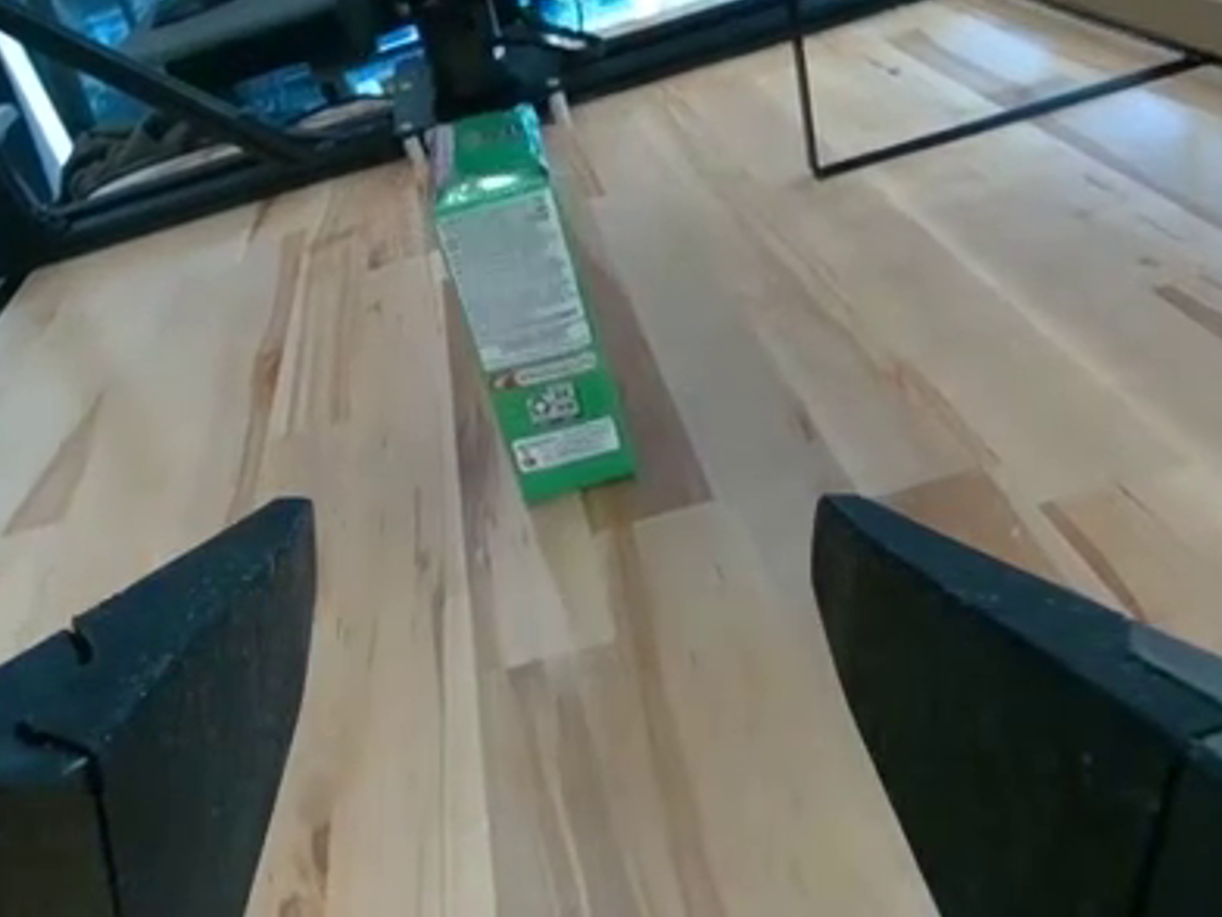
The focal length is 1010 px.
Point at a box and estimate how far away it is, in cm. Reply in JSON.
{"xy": [500, 226], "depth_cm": 30.7}
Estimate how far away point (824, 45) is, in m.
0.688
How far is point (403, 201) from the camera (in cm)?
67.1
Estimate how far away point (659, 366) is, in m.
0.422
